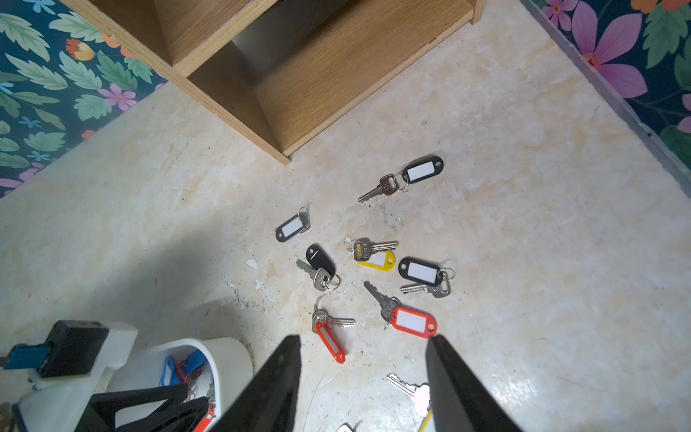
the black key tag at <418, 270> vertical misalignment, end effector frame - 3 in down
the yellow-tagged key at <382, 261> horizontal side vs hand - right
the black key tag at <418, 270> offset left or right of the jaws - 3 in right
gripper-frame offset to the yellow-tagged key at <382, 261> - 1 in right, 3 in down and 7 in forward
